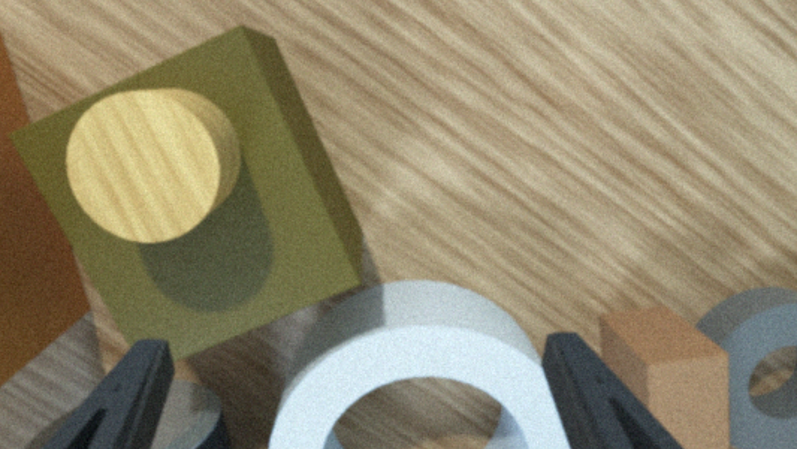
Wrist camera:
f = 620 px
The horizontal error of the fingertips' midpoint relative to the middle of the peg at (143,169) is 6.0cm.
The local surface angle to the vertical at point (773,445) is 90 deg.
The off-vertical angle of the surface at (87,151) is 90 deg.
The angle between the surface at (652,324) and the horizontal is 90 deg.
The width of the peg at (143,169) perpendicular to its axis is 3.7cm.
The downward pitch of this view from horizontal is 76 deg.
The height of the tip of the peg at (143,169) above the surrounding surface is 2.7cm.
